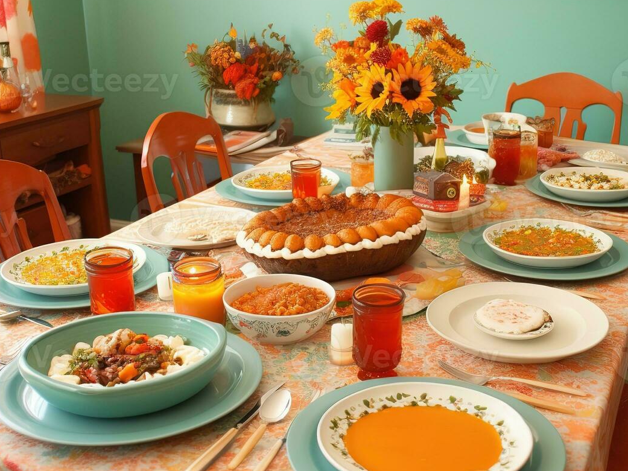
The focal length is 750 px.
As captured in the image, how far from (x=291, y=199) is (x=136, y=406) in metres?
1.08

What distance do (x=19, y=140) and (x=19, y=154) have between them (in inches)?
2.2

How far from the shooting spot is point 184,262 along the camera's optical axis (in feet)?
4.21

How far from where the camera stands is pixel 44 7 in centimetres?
373

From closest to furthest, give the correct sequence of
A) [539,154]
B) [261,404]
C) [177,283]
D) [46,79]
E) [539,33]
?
[261,404] < [177,283] < [539,154] < [539,33] < [46,79]

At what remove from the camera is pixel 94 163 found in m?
3.45

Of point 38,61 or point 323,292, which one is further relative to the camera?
point 38,61

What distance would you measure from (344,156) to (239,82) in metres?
1.09

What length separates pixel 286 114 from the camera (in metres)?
3.77

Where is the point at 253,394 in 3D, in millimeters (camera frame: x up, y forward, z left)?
(-228, 1087, 86)

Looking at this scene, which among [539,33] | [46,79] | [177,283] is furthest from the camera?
[46,79]

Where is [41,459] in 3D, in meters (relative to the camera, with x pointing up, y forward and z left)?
(-0.28, 0.96, 0.34)

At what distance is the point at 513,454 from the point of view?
0.88 meters

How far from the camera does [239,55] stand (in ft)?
11.1

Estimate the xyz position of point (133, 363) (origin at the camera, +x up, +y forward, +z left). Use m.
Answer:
(-0.18, 1.04, 0.24)

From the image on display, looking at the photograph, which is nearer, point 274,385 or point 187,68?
point 274,385

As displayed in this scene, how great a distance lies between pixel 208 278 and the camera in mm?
1260

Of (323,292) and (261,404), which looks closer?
(261,404)

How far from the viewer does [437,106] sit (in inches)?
72.1

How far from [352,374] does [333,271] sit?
339 mm

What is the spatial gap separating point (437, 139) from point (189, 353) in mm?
1081

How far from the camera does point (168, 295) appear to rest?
142 centimetres

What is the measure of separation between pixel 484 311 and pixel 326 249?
32cm
